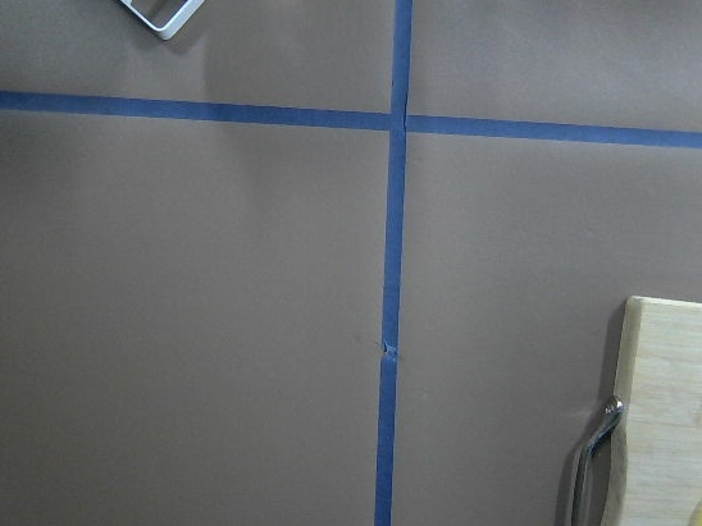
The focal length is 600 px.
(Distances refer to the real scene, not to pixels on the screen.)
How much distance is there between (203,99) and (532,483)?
0.985 feet

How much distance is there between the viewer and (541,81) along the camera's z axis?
0.356 m

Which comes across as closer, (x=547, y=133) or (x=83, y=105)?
(x=83, y=105)

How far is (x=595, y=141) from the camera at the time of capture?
0.360m

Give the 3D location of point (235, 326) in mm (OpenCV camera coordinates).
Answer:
(-67, 37, 343)

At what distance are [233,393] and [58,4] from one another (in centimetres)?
23.7

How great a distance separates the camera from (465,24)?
351 millimetres

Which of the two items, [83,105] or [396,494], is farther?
[396,494]

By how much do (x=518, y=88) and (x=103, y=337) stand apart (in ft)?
0.920

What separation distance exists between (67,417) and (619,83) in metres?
0.378

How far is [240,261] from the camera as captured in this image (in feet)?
1.125

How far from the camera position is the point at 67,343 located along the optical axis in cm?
33.5

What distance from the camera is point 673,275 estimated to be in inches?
14.42

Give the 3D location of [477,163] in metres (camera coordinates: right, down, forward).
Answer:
(0.075, -0.059, 0.354)

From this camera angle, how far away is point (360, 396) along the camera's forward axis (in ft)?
1.152

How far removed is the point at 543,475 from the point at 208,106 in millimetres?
296

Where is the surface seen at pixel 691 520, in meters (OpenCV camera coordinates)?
(0.205, 0.155, 0.353)

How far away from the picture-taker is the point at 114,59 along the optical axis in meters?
0.334

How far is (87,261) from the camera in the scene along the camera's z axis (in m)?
0.335

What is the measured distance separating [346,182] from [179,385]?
0.497 ft
